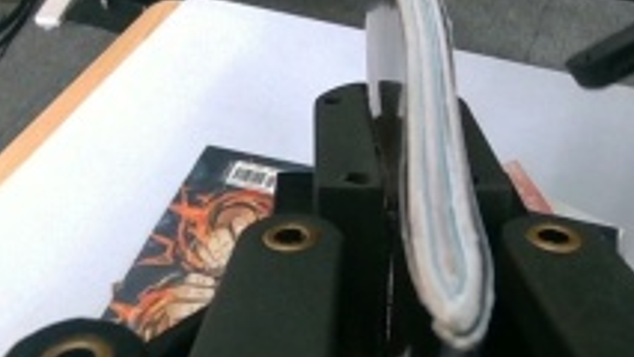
Is the point at (x=66, y=287) further away from the camera than the point at (x=534, y=63)? (Y/N) N
What's the camera's distance to the point at (x=7, y=287)? Roughly 41.6 cm.
Give the depth of the point at (x=13, y=355) relative to the camera. 6.1 cm.
Distance between the point at (x=245, y=293) and the point at (x=13, y=355) please Approximately 2.2 cm.
How much distance lies between the point at (x=322, y=307) and the point at (x=7, y=287), point to point? They're about 40.5 cm apart.
Estimate depth: the point at (x=572, y=242). Looks like 7.5 cm.
